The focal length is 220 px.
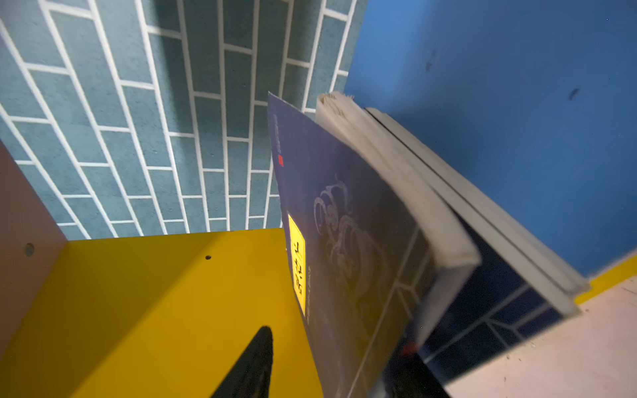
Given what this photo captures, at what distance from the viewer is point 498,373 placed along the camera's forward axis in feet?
0.756

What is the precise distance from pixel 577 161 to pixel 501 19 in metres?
0.062

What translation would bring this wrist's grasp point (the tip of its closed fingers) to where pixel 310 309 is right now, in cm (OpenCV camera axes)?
(-0.9, 2.0, 7.4)

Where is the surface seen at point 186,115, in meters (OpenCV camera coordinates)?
(-0.205, -0.129, 0.335)

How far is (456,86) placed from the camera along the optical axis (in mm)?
110

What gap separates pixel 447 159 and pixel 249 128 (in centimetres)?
33.6

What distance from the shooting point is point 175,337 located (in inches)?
7.56

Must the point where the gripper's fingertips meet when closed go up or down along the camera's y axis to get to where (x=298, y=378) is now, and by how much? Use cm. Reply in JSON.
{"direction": "down", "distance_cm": 8.6}

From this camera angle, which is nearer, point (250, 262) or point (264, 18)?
point (250, 262)

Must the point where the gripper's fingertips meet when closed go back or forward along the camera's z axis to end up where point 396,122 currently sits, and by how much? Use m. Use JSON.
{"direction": "forward", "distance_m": 0.054}

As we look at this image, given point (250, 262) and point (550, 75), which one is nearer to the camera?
point (550, 75)

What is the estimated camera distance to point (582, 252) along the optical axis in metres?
0.072

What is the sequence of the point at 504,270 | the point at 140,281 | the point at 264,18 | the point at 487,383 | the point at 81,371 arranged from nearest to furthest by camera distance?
the point at 504,270, the point at 81,371, the point at 140,281, the point at 487,383, the point at 264,18

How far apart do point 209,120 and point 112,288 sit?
24.3 centimetres

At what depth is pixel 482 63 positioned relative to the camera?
99mm

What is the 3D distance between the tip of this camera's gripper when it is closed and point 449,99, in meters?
0.123

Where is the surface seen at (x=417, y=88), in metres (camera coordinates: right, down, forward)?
(0.055, -0.066, 0.132)

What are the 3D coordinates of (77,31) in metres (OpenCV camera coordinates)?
(-0.269, -0.181, 0.246)

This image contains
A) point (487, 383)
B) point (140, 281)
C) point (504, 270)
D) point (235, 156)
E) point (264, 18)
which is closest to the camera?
point (504, 270)

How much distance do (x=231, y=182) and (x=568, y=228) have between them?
453 mm

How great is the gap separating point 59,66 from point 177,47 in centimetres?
12.9

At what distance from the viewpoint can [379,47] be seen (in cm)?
16.5

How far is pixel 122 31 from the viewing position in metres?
0.255

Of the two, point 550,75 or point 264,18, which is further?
point 264,18

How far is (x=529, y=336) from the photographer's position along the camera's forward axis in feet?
0.210

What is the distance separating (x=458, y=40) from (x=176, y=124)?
1.218ft

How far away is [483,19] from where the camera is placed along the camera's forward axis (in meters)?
0.099
